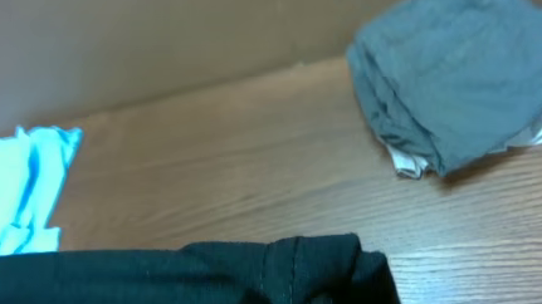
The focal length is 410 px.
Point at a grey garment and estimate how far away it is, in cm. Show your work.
Position in the image: (468, 59)
Edge pixels: (372, 128), (540, 9)
Size in pixels = sqrt((540 - 372)^2 + (128 - 9)^2) = 206 px
Physical size: about 27.8 cm
Depth = focal length * physical size / size in pixels = 410 * 27.8 / 206 = 55.3 cm
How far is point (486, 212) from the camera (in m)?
0.552
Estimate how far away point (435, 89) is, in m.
0.563
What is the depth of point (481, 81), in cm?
55.1
